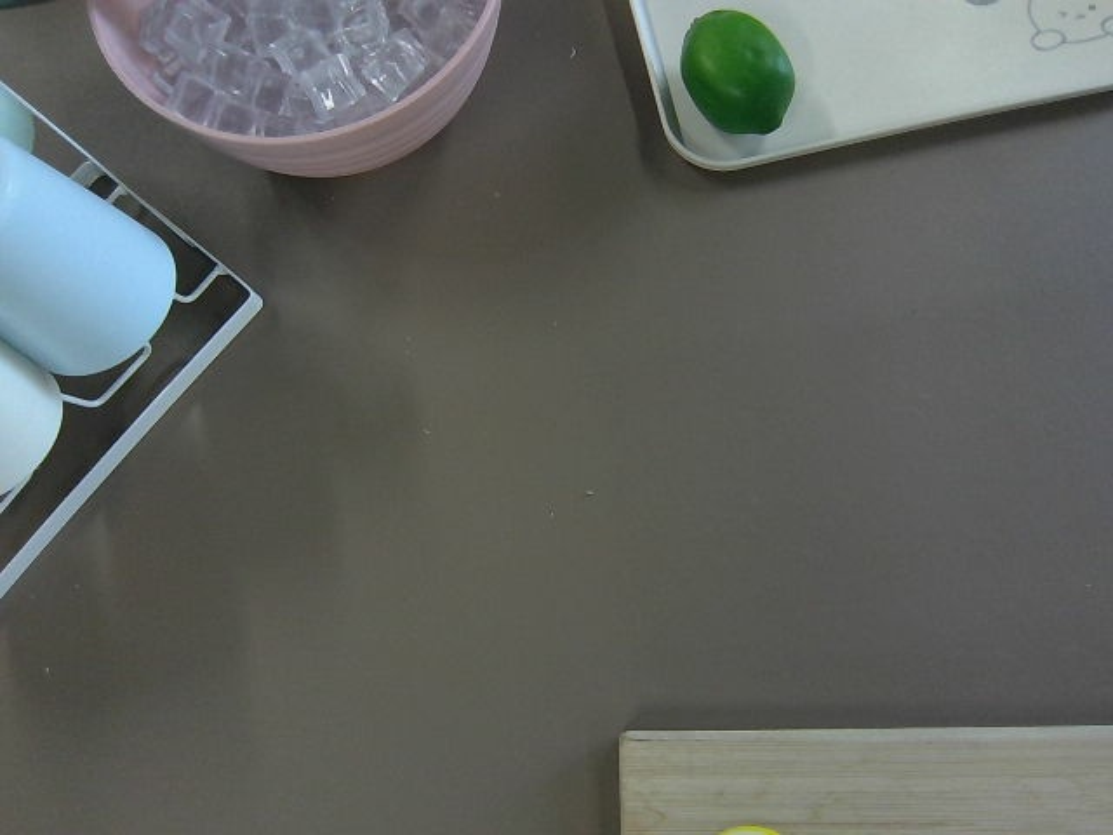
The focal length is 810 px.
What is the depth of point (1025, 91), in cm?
44.1
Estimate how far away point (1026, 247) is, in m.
0.426
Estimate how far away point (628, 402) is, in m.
0.416
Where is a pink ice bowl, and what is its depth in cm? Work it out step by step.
Location: (296, 80)
Endpoints: (126, 88), (473, 88)
Span in pixels = 473 − 126 = 347 px
Actual span ≈ 15.4 cm
Distance from the camera = focal length × actual span ÷ span in pixels = 810 × 15.4 ÷ 347 = 35.9 cm
